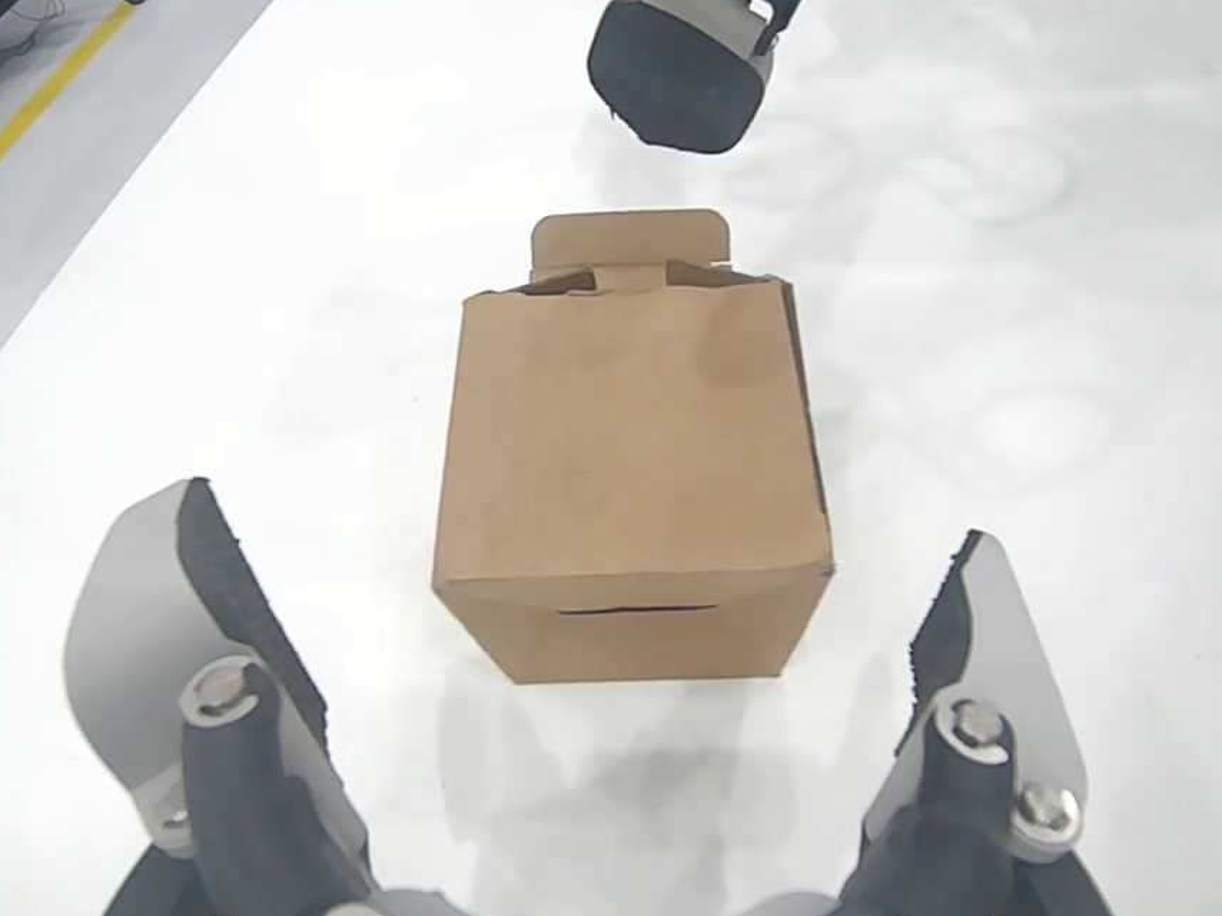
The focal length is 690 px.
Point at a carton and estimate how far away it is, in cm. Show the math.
Position in the image: (631, 448)
Endpoints: (445, 450), (814, 441)
Apparent size = √((814 - 445)² + (450 - 441)²) = 369 px
Actual size ≈ 7.7 cm
Distance from the camera = focal length × actual size / apparent size = 690 × 7.7 / 369 = 14.4 cm
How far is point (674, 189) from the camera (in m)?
0.308
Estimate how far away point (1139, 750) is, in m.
0.184
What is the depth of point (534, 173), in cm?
32.0
